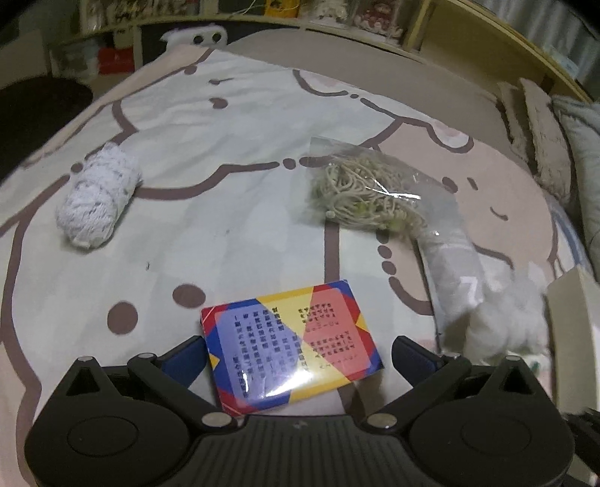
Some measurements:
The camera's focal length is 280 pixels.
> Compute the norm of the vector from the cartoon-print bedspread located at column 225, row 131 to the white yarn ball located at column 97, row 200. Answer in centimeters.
about 15.4 cm
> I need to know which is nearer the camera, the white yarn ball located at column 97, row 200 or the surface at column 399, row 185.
the white yarn ball located at column 97, row 200
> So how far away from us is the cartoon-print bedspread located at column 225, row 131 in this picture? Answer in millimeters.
about 246 mm
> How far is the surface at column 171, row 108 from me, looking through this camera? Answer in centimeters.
about 24.9 cm
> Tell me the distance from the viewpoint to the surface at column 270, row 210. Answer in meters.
about 0.205 m
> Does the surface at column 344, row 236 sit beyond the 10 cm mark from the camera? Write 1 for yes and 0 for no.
1
